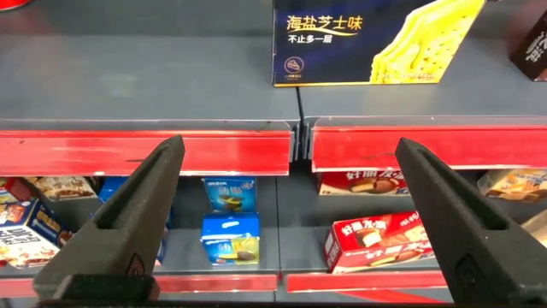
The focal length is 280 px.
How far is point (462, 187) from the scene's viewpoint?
91 mm

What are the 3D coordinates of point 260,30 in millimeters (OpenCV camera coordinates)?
(-14, -146, 328)

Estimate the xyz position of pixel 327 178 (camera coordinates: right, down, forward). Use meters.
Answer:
(0.122, 0.053, 0.616)

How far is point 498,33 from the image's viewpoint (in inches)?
12.77

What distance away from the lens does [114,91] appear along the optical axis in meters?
0.251

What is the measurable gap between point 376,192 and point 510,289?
0.614 meters

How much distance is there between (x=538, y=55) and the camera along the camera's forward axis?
0.860 ft

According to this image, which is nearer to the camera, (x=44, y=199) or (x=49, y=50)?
(x=49, y=50)

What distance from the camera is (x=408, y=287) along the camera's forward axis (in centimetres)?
57.3

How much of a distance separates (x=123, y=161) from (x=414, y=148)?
223 millimetres

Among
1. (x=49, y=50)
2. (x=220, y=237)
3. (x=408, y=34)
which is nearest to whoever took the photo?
(x=408, y=34)

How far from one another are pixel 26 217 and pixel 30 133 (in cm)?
32.3

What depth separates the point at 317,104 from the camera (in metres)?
0.243

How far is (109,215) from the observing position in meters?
0.080

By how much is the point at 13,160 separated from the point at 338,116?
0.902 feet

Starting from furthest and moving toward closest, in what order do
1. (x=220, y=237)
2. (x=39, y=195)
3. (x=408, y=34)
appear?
(x=39, y=195) → (x=220, y=237) → (x=408, y=34)

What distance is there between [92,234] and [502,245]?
0.108 meters

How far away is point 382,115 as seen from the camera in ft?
0.764

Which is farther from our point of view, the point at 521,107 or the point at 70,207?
the point at 70,207

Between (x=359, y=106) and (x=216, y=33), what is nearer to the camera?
(x=359, y=106)

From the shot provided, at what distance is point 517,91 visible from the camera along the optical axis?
0.258m

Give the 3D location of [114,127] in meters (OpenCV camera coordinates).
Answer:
(-0.129, -0.022, 0.227)

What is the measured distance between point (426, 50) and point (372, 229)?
0.340 m
